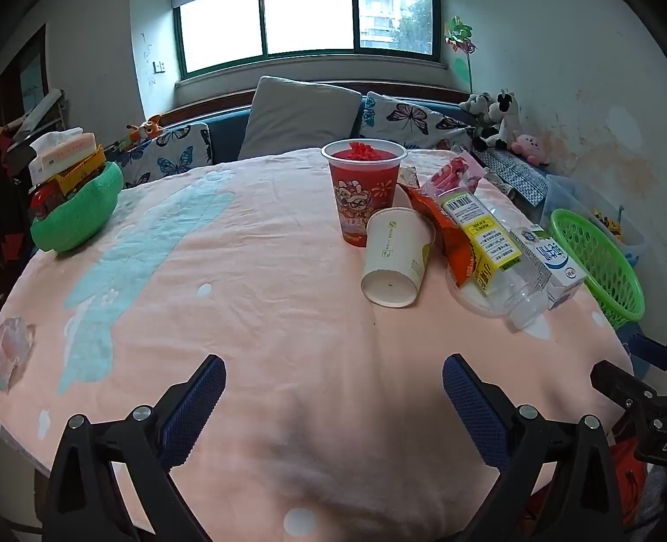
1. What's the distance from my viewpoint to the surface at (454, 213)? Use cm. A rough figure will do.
approximately 25 cm
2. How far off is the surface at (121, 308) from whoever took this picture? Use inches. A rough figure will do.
approximately 10 in
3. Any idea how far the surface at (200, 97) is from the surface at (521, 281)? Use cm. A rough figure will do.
approximately 213 cm
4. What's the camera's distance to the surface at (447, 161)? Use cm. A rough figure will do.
approximately 56 cm
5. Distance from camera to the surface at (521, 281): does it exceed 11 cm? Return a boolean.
true
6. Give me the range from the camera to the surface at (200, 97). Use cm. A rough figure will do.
approximately 148 cm
